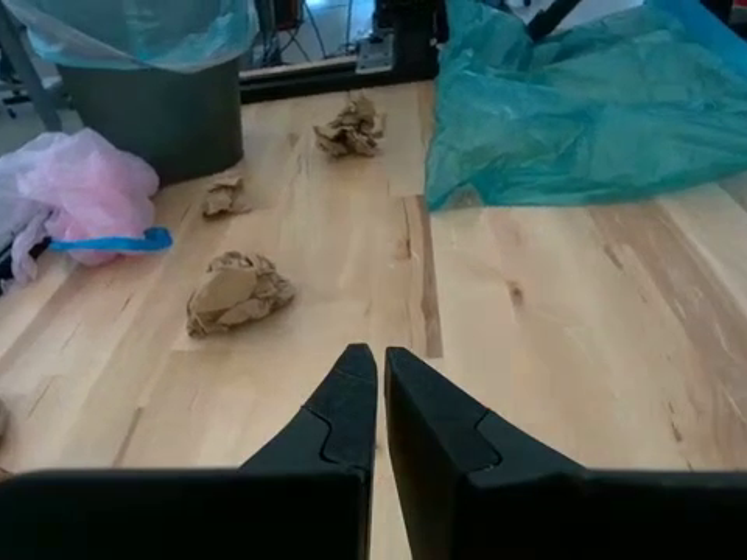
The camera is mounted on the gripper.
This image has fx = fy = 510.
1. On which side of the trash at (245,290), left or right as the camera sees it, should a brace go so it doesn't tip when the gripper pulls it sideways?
right
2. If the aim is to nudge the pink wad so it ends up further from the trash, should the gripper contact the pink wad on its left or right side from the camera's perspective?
right
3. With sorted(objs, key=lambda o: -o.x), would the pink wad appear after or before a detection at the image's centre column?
after
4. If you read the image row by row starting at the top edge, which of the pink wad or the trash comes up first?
the pink wad
